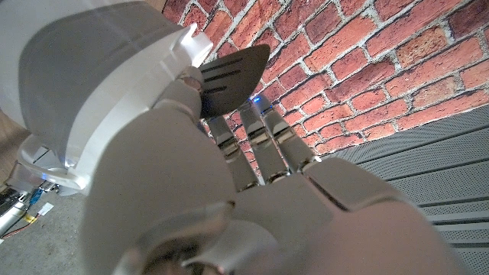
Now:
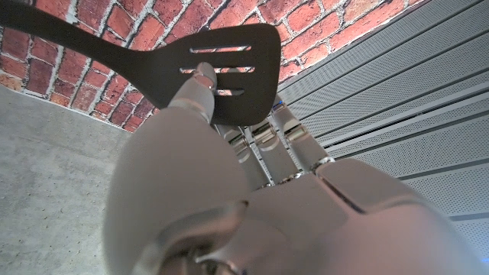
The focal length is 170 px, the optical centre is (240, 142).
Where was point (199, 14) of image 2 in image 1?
[274, 92]
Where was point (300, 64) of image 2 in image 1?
[363, 137]
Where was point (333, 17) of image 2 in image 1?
[400, 103]
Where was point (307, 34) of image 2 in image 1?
[371, 114]
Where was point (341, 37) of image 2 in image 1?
[410, 119]
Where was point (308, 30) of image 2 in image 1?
[372, 110]
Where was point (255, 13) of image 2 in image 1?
[321, 94]
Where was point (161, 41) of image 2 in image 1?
hidden
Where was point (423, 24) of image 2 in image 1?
out of view
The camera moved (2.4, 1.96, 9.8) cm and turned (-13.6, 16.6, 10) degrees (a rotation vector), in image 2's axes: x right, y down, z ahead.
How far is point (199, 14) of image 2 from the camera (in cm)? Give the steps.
Match in image 1: (274, 92)
Lens distortion: small, but non-square pixels can throw off triangulation
Estimated depth ≈ 50.9 cm
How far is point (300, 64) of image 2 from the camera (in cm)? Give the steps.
Match in image 1: (363, 137)
Lens distortion: small, but non-square pixels can throw off triangulation
Estimated depth ≈ 64.5 cm
